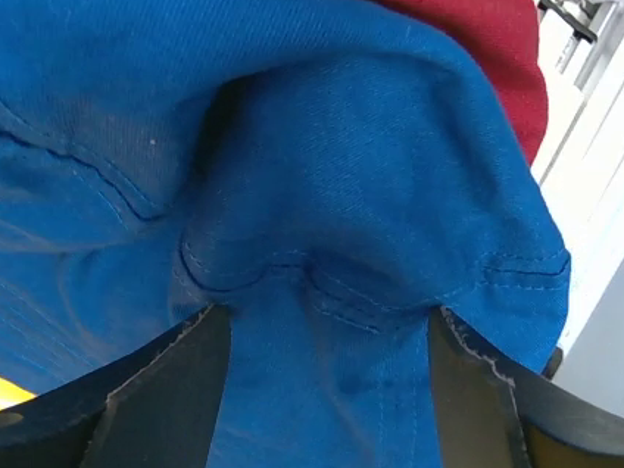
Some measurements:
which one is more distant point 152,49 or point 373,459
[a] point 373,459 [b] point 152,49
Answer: [a] point 373,459
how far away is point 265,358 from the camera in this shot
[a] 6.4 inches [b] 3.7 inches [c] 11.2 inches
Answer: [a] 6.4 inches
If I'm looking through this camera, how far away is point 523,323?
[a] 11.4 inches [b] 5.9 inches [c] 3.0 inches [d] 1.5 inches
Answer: [b] 5.9 inches
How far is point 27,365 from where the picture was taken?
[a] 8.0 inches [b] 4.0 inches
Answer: [a] 8.0 inches
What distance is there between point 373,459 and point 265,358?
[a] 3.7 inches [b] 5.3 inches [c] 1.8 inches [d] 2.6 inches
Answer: [c] 1.8 inches
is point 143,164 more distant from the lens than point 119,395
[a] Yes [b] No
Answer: [a] Yes
